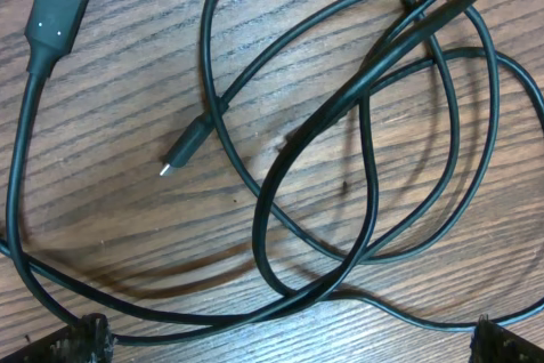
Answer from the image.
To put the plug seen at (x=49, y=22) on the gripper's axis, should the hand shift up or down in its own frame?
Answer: up
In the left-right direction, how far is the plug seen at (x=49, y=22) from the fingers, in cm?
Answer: 9.1 to the left
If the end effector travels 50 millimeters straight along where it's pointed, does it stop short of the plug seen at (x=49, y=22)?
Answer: Yep.
